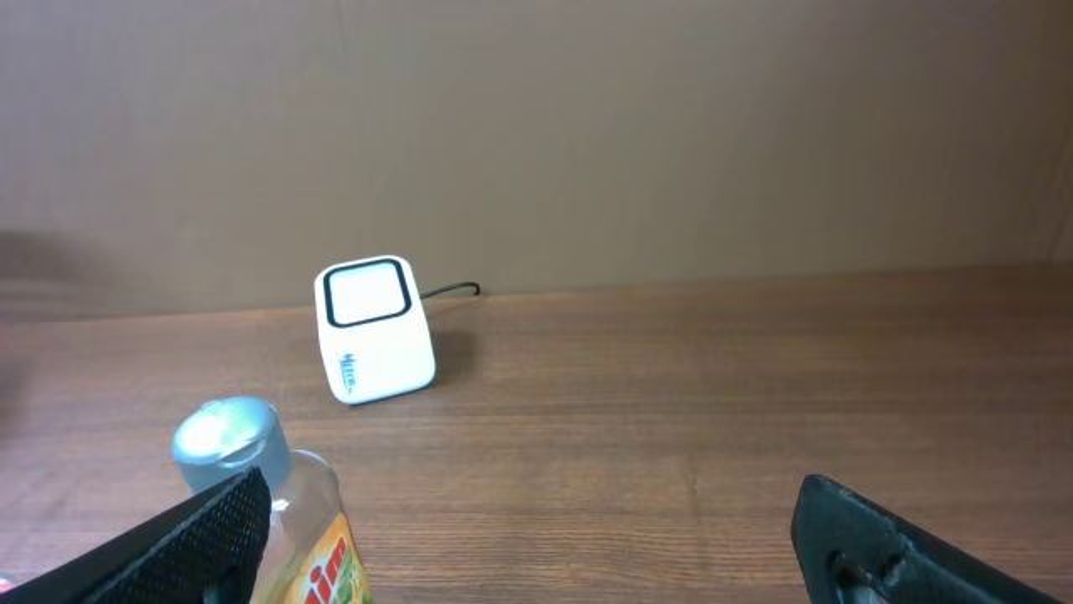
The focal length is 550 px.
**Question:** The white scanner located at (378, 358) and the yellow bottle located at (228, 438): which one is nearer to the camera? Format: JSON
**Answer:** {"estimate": "yellow bottle"}

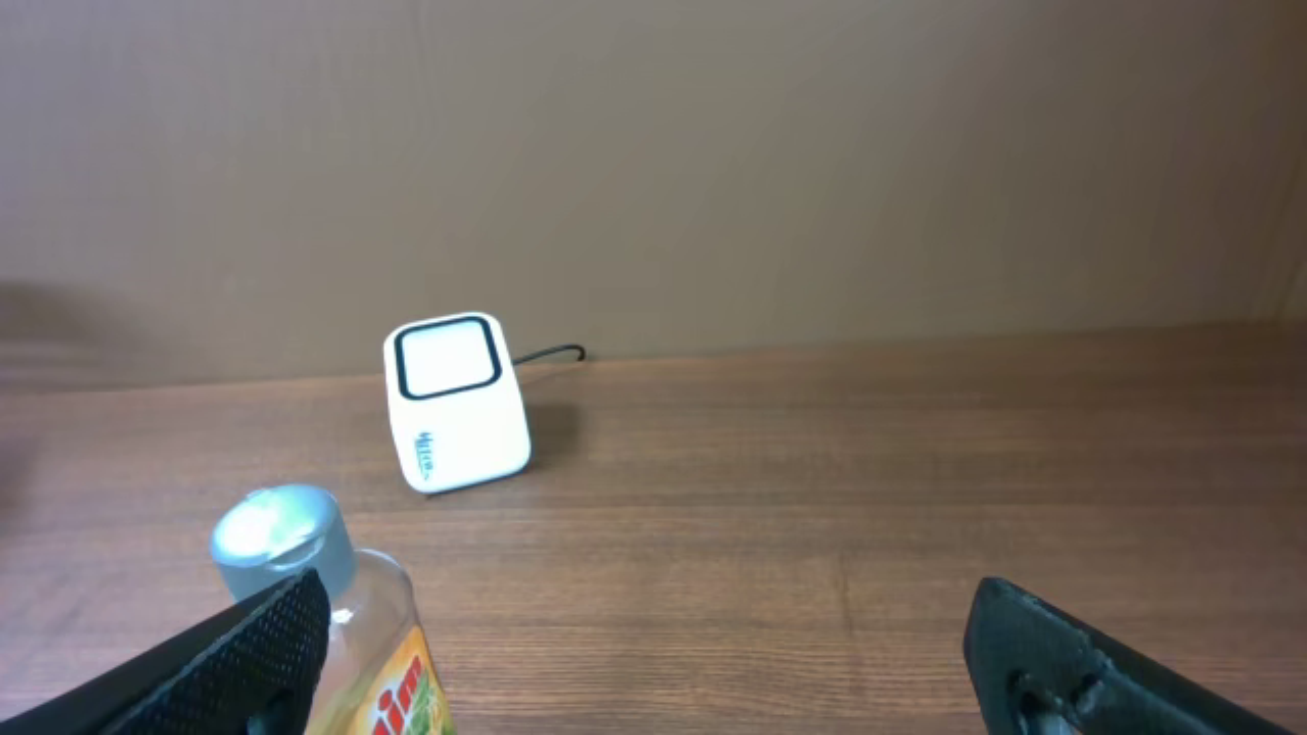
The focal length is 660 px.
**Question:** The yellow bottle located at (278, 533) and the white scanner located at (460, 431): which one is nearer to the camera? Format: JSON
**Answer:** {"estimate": "yellow bottle"}

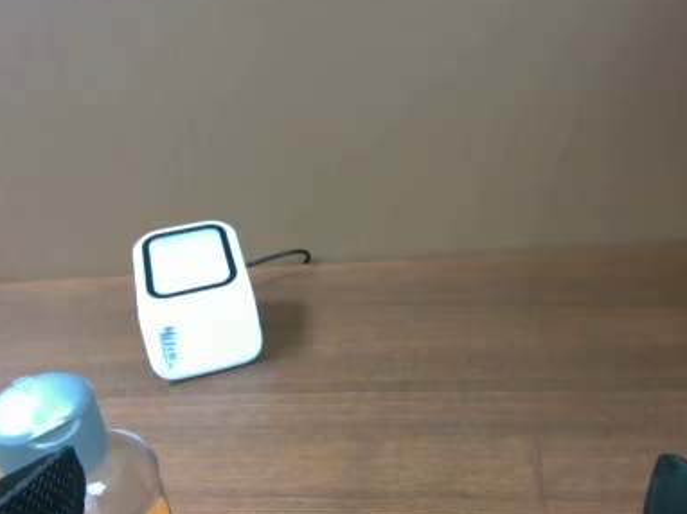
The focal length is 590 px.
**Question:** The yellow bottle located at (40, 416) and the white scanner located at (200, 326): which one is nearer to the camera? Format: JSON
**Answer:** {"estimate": "yellow bottle"}

